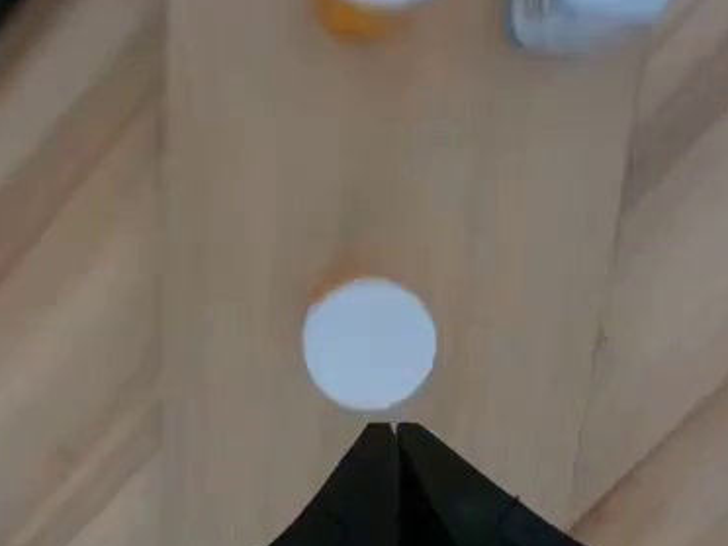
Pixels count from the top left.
Q1. Is the white cap located at [370, 337] small enough across to fit a 2 centimeters opening? (Y/N)
A1. N

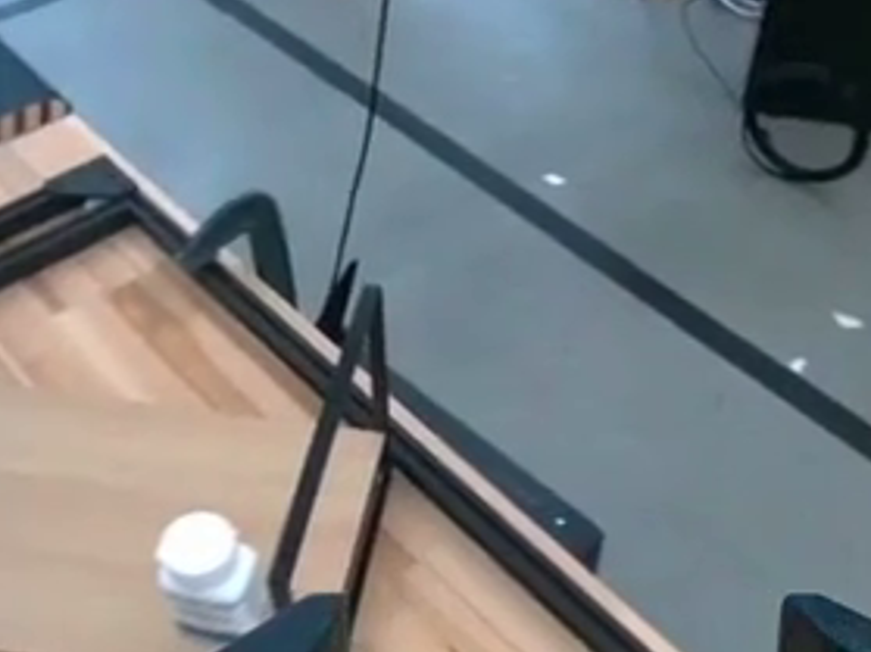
Q2. Is the white bottle cap small enough across to fit a 6 centimeters opening? (Y/N)
A2. Y

